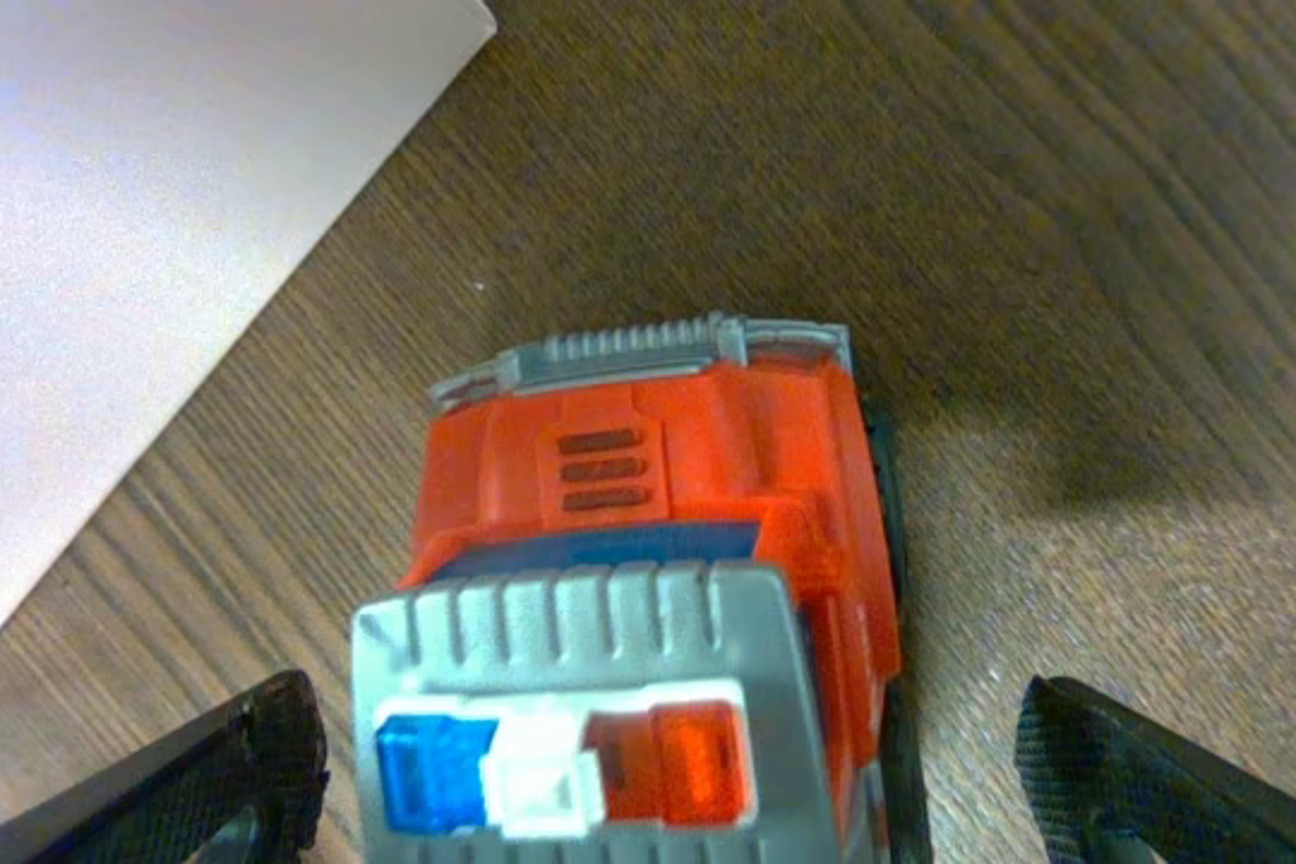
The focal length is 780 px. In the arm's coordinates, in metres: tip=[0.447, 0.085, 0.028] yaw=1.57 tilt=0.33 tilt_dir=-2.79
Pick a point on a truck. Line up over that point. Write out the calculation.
Truck: at (625, 651)
Where the gripper would land: (706, 609)
Gap right in the image ≈ 0.000 m
Gap up in the image ≈ 0.020 m, after correcting for the viewing angle (in raw pixels, the point is below the landing spot)
Image right, in the arm's axes = (cos(yaw), sin(yaw)) = (cos(1.57), sin(1.57)) = (0.001, 1.000)
Image up, in the arm's axes = (-sin(yaw), cos(yaw)) = (-1.000, 0.001)
Move = gap right × image right + gap up × image up = 0.000 × (0.001, 1.000) + 0.020 × (-1.000, 0.001) = (-0.020, 0.000) m
New position = tip + move = (0.447, 0.085) + (-0.020, 0.000) = (0.427, 0.085) m
Length of the move = √((-0.020)² + 0.000²) = 0.02000 m
Lined up before the move (within 0.02 m)? 0.02000 ≥ 0.02, so no
